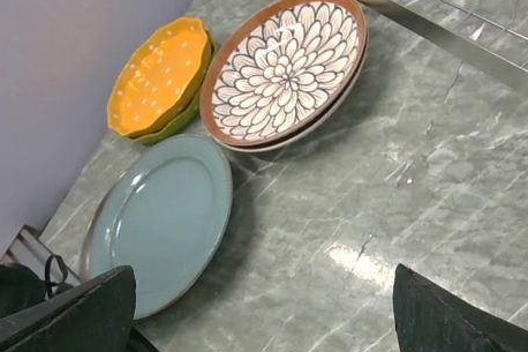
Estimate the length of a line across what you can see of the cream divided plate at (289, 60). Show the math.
Actual span: about 20.3 cm
Opposite edges: (211, 133), (356, 3)
Span in the image = sqrt((356 - 211)^2 + (133 - 3)^2) = 195 px
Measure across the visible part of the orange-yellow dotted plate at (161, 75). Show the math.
Actual span: about 19.0 cm
Opposite edges: (121, 134), (201, 21)
Span in the image = sqrt((201 - 121)^2 + (134 - 21)^2) = 138 px
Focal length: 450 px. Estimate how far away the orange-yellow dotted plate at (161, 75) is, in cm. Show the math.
Distance from the camera = focal length * actual span / span in the image = 450 * 19.0 / 138 = 62.0 cm
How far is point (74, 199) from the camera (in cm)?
68.8
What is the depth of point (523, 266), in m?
0.322
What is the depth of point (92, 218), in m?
0.578
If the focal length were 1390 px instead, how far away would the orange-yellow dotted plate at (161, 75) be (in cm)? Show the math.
Distance from the camera = focal length * actual span / span in the image = 1390 * 19.0 / 138 = 191.4 cm
